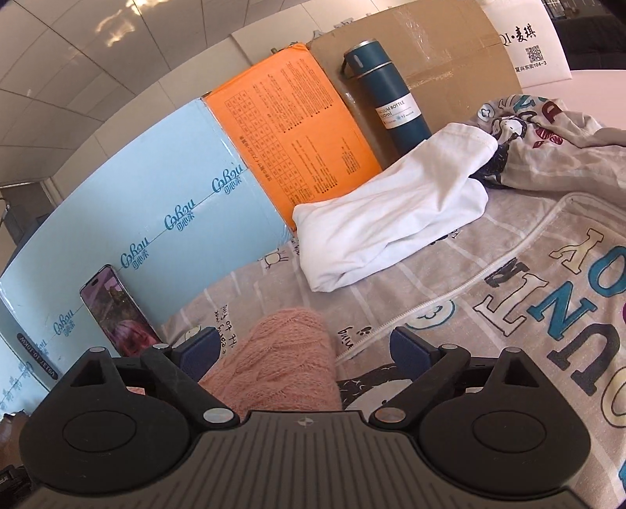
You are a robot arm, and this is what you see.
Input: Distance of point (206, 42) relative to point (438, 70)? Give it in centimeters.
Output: 393.5 cm
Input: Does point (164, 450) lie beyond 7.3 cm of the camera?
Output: No
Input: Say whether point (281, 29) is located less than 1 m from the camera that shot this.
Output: No
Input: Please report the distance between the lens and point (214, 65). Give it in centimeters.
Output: 328.9 cm
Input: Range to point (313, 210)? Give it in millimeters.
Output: 333 mm
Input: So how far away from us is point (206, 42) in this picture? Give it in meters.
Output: 2.965 m
